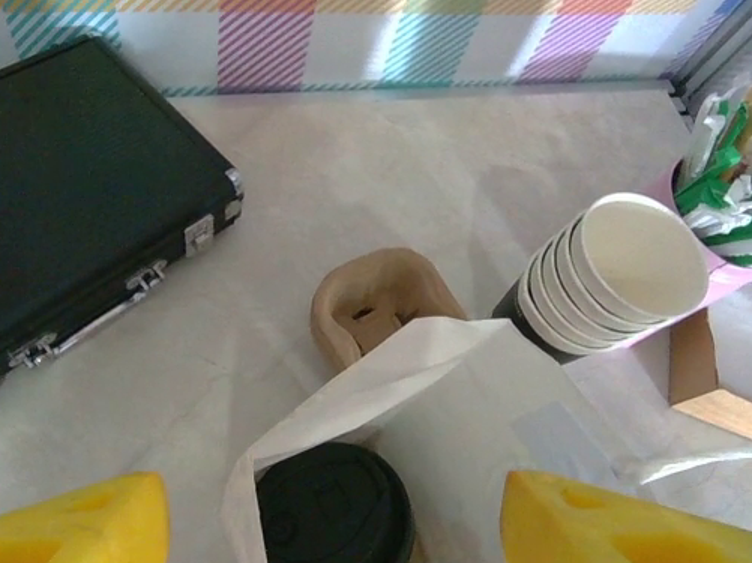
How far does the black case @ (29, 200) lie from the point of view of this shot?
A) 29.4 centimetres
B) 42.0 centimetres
B)
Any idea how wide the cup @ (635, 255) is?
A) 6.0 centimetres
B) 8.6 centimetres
B)
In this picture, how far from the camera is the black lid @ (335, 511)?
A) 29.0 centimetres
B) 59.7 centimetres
A)
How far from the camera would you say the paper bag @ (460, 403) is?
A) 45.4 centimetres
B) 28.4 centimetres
B)
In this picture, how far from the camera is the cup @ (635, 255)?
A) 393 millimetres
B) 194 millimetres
A)
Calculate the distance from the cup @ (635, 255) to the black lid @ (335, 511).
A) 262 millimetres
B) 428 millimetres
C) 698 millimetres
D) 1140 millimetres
A)
